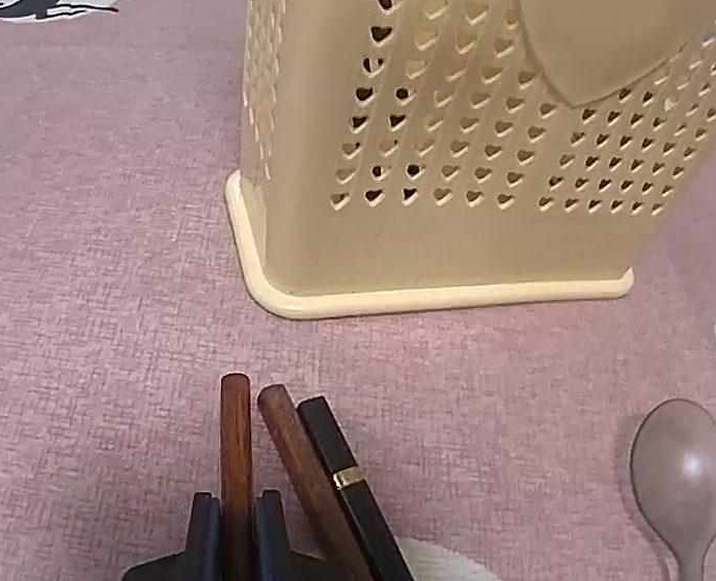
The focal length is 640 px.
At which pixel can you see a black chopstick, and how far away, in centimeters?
(339, 462), 13.3 centimeters

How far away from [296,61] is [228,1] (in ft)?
0.733

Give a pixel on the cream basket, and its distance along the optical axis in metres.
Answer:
(505, 47), 0.121 metres

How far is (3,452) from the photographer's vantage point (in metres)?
0.122

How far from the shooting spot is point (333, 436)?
0.138m

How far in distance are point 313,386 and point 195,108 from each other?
128mm

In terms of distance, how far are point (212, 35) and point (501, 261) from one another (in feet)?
0.594

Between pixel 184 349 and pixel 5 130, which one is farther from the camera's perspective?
pixel 5 130

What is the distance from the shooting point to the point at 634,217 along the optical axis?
177mm

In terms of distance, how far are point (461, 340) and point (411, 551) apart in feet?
0.209

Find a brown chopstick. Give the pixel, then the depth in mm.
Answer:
[235, 441], 136 mm

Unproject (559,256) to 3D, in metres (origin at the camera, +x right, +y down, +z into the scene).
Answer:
(0.060, -0.011, 0.182)

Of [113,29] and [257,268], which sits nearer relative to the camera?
[257,268]

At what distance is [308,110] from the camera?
0.123 meters

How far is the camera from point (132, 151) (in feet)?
0.664

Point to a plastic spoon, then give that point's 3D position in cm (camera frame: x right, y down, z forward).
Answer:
(681,472), at (8.4, 4.3, 14.2)

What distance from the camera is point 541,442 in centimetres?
15.7

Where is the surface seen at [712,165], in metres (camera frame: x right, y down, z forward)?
(0.195, -0.070, 0.303)

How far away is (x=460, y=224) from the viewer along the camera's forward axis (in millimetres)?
160

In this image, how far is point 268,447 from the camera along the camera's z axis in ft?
0.458

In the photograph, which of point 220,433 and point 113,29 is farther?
point 113,29
